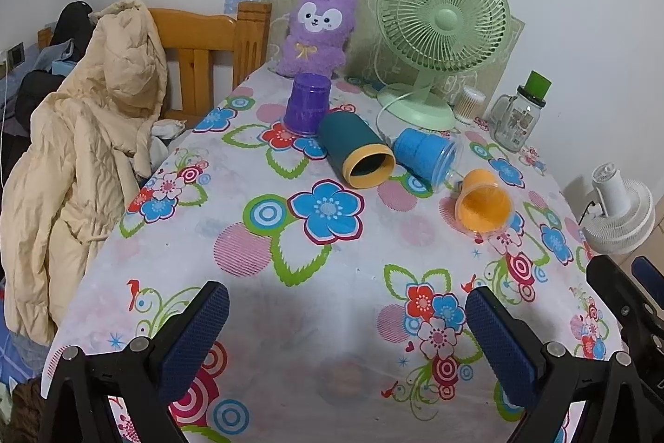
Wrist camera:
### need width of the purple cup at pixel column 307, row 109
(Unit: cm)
approx. 6 centimeters

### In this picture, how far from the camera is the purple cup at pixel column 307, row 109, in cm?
approx. 38 centimeters

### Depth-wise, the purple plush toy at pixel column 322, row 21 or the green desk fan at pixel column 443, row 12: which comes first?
the green desk fan

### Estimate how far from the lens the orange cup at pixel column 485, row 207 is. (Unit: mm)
approx. 354 millimeters

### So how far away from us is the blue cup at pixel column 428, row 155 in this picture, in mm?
approx. 355 millimeters

